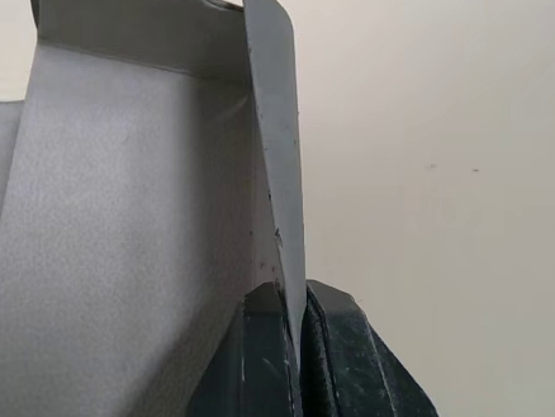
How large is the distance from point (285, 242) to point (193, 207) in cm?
3.5

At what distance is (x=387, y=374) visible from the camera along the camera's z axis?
0.216ft

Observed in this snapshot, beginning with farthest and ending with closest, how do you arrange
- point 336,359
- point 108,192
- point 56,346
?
1. point 108,192
2. point 56,346
3. point 336,359

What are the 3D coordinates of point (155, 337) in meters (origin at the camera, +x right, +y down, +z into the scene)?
(-0.024, 0.025, 0.094)

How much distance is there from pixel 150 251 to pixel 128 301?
12 millimetres

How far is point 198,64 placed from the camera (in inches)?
4.93

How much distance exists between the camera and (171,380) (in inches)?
3.53

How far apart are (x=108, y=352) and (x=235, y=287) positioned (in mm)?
29

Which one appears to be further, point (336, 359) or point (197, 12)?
point (197, 12)

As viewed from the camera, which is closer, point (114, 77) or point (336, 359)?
point (336, 359)

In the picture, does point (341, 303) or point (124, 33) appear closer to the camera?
point (341, 303)

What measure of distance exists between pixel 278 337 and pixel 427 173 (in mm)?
79

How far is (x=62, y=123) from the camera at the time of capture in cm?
11.4

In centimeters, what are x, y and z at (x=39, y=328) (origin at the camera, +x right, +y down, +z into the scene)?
(-4.5, 2.3, 8.9)

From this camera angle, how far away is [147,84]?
125mm

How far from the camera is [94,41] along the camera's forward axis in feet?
0.390

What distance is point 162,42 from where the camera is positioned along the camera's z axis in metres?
0.120

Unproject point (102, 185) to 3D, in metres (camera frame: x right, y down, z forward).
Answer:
(-0.039, -0.005, 0.110)

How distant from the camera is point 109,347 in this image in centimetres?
9.1

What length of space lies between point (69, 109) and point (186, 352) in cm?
6.4

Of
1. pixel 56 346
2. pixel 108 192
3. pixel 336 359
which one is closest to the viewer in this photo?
pixel 336 359

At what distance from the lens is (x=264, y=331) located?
0.072 m
